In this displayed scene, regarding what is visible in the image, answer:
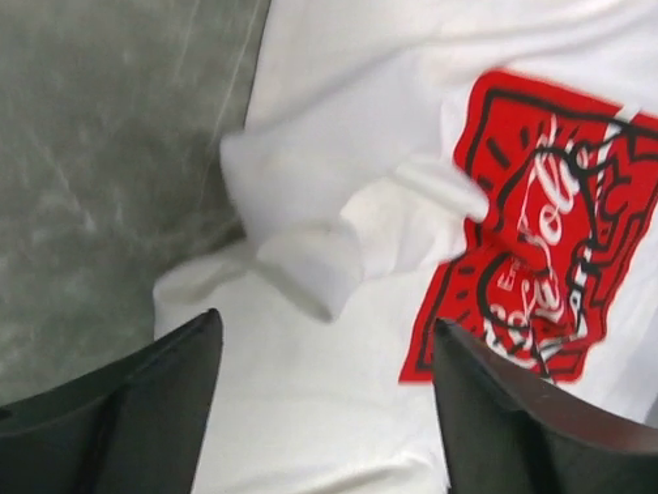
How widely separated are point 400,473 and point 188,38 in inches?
13.37

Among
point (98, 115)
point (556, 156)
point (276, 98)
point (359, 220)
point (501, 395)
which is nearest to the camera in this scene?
point (501, 395)

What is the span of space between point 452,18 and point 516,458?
23.2 centimetres

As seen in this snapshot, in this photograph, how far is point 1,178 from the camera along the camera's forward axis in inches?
7.55

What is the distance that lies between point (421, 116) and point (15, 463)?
24.4 centimetres

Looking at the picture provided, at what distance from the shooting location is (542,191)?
0.339 m

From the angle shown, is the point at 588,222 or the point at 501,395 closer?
the point at 501,395

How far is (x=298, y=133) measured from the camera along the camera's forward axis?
23.8cm

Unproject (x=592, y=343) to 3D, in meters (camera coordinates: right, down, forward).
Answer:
(0.248, 0.090, 0.469)

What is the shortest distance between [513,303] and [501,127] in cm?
13.8

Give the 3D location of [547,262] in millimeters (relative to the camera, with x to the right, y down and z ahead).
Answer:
(159, 11, 366)

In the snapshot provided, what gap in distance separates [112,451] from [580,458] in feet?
0.228

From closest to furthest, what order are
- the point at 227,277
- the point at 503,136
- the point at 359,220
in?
the point at 227,277 < the point at 359,220 < the point at 503,136

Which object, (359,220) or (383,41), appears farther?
(359,220)

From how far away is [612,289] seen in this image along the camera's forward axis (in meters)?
0.448

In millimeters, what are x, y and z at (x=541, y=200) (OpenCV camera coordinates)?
(144, -31, 343)

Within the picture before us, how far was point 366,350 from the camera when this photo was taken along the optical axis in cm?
32.1

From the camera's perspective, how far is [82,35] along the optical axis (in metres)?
0.186

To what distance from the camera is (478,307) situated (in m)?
0.359

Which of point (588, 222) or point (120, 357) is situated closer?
point (120, 357)

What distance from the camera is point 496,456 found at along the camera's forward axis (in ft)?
0.271

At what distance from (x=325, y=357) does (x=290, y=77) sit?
16.2 cm

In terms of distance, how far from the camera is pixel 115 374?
97mm
